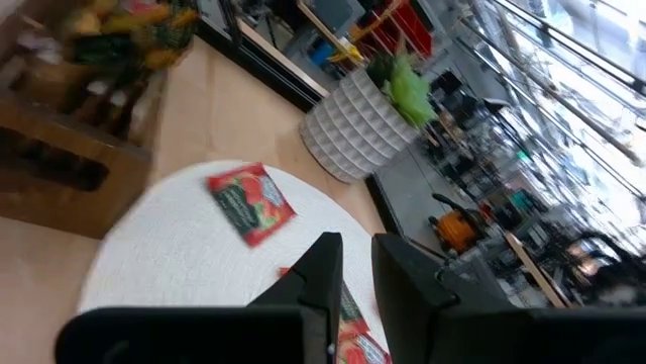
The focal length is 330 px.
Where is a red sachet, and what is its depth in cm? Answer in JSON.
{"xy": [249, 198], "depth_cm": 28.1}
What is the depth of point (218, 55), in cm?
42.8
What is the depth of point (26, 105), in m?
0.123
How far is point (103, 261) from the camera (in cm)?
16.5
